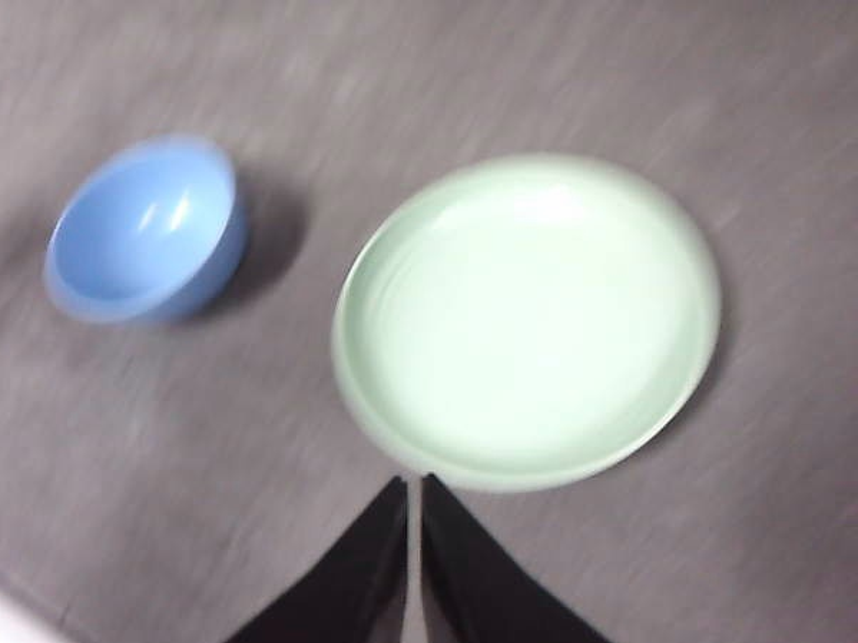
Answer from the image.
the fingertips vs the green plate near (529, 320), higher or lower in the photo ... lower
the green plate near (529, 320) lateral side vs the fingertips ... right
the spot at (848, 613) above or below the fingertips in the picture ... below
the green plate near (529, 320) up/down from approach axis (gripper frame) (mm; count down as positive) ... 50
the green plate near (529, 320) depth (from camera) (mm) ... 369
